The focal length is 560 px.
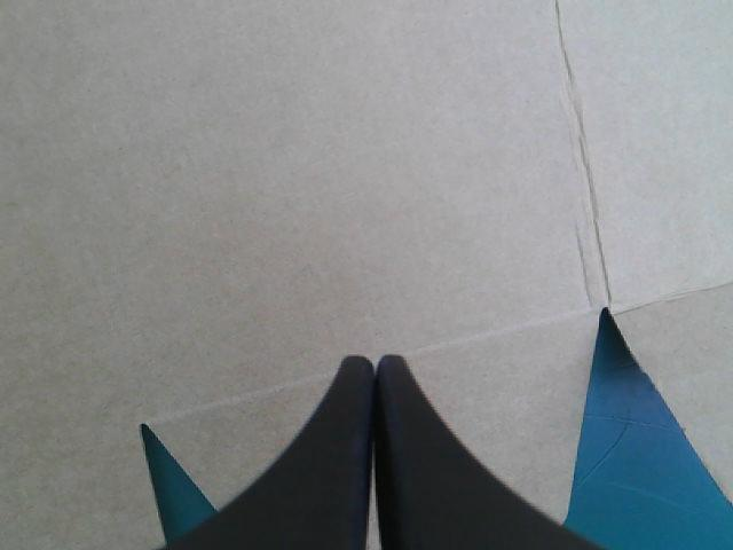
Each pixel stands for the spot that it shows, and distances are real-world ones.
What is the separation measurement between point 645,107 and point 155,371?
20.7 cm

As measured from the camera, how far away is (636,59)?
206 millimetres

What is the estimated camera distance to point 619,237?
0.710 ft

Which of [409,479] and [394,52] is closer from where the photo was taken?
[409,479]

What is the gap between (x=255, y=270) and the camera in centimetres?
21.2

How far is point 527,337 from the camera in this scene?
221mm

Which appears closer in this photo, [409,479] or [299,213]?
[409,479]

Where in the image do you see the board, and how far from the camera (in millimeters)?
(286, 172), 206 millimeters

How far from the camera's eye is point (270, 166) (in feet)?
0.68

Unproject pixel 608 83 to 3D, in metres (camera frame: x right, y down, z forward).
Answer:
(0.088, -0.060, 0.207)

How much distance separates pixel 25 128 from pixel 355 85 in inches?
4.58

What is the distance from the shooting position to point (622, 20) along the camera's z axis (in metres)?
0.20

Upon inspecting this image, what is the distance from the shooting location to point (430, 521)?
0.06 meters

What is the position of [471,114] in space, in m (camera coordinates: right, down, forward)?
(0.039, -0.049, 0.206)

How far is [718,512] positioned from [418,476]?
23.4 cm

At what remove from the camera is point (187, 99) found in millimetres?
201

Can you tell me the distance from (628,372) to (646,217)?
2.46 inches

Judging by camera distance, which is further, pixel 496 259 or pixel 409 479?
pixel 496 259
